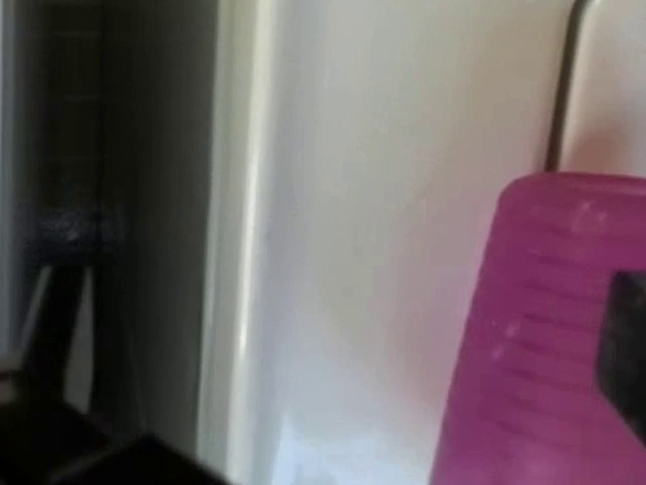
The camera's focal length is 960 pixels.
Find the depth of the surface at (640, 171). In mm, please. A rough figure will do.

About 279 millimeters

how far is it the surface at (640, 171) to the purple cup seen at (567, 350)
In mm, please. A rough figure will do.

About 71 millimeters

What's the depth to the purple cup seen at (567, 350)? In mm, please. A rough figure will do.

About 233 millimeters

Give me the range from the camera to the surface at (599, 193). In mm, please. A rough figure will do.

About 235 millimeters

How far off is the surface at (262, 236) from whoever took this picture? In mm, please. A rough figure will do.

About 252 millimeters

